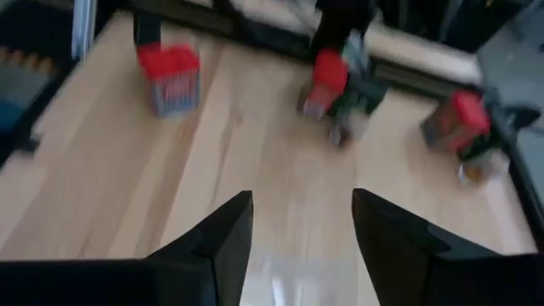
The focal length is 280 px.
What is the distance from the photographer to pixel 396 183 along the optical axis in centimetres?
41.8

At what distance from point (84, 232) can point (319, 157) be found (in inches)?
11.85

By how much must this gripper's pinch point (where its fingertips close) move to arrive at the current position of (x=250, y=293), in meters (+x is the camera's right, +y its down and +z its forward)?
(-0.035, 0.132, 0.186)

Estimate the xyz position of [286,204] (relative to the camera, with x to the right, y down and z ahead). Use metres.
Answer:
(0.016, 0.065, 0.356)

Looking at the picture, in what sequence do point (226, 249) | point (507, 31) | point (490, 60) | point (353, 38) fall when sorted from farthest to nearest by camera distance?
point (507, 31) > point (490, 60) > point (353, 38) > point (226, 249)

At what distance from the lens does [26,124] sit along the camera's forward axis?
1.060 feet

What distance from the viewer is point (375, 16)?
1.363 feet

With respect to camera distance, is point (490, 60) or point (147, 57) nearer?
point (147, 57)

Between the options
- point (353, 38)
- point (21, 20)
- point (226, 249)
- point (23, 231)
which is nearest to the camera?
point (226, 249)

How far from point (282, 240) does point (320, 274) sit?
0.06 m

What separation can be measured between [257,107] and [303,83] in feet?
0.34

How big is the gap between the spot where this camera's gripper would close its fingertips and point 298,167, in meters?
0.28

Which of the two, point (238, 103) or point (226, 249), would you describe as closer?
point (226, 249)

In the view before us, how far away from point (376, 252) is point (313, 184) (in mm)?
301

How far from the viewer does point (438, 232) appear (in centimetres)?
6.9

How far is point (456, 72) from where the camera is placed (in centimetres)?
60.2

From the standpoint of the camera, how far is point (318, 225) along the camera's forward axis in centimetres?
35.2

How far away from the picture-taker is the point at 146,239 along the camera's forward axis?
11.66 inches

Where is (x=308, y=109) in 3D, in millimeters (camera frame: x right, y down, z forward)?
(53, -68, 419)

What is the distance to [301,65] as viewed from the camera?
1.623 feet

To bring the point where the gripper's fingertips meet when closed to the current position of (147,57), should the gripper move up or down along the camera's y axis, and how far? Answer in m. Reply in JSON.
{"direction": "up", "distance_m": 0.130}

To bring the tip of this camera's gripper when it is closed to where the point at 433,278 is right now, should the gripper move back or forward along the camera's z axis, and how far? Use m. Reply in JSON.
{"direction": "back", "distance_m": 0.053}

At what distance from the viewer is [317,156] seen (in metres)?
0.41

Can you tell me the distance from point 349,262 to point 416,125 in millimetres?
291

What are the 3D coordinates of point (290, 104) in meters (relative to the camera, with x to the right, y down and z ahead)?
(0.027, -0.079, 0.442)

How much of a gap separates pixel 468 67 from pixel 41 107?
807mm

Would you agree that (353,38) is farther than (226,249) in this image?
Yes
